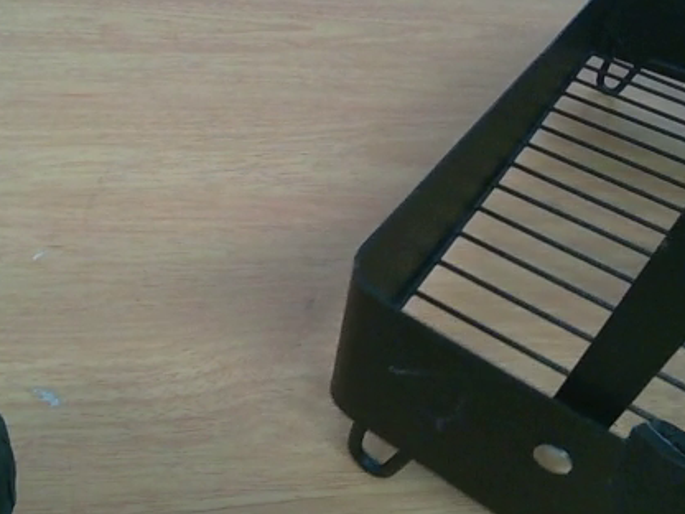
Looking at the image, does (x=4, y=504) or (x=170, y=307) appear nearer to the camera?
(x=4, y=504)

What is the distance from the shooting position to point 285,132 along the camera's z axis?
30.2cm

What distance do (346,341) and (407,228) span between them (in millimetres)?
43

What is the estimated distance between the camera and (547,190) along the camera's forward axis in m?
0.299

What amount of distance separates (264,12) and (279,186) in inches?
6.29

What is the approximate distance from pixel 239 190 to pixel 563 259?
0.451 ft

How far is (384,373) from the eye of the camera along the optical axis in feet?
0.557

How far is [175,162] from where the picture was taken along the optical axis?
276mm

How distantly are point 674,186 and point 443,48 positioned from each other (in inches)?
5.83

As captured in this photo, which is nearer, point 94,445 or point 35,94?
point 94,445

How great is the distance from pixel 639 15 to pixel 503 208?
153 millimetres

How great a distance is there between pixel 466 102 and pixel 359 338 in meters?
0.209

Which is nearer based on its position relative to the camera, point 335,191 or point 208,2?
point 335,191

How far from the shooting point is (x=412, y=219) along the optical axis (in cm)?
19.7

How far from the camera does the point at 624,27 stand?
0.355 meters

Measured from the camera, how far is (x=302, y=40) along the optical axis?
363 millimetres

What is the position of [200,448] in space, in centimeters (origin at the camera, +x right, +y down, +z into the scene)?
(-4.2, 5.7, 19.1)

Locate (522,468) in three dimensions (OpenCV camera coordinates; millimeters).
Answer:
(44, 51, 161)

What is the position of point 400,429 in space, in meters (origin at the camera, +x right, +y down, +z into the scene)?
(0.016, 0.047, 0.181)

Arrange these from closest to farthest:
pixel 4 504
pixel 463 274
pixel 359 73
1. pixel 4 504
2. pixel 463 274
3. pixel 359 73

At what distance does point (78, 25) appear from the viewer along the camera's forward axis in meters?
0.342

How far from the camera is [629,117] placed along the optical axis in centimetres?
34.7

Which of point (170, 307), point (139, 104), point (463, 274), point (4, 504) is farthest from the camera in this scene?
point (139, 104)
